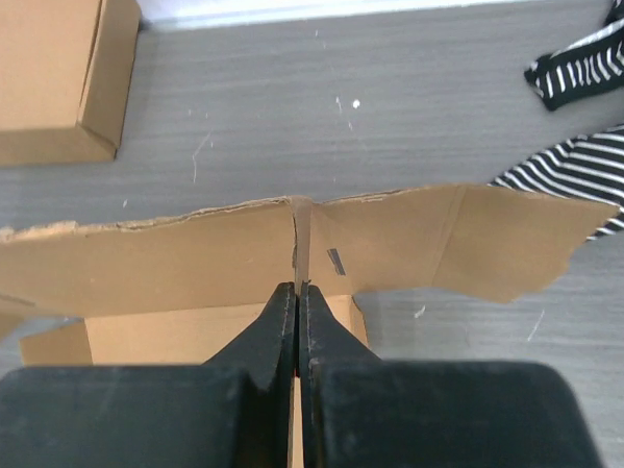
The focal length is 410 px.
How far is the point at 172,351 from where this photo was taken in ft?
1.20

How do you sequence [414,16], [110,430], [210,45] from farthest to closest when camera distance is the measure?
[210,45] > [414,16] > [110,430]

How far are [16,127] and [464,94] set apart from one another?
0.44m

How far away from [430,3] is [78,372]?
0.48 meters

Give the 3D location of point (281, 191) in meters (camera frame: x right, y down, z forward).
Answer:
(-0.030, -0.042, 0.402)

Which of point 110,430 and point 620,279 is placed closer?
point 110,430

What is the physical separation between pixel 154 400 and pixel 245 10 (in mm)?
508

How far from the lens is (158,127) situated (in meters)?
0.44

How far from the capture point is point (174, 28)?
18.66 inches

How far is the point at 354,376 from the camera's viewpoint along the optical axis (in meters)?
0.03

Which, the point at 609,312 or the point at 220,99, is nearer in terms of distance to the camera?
the point at 609,312

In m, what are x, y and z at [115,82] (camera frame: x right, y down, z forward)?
(-0.212, -0.162, 0.434)

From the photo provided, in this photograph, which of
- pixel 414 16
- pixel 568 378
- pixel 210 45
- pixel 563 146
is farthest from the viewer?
pixel 210 45

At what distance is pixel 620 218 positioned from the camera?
31.8cm

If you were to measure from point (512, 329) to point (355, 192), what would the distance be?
0.588 ft

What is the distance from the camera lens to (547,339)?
334mm

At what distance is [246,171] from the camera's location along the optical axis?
414 millimetres

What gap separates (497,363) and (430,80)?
16.33 inches

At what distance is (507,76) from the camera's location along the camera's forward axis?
39.2 cm

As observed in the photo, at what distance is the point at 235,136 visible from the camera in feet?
1.40

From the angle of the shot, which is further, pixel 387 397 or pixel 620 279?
pixel 620 279

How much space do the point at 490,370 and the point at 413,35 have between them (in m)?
0.45

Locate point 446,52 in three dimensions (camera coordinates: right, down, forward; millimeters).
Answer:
(133, -179, 408)
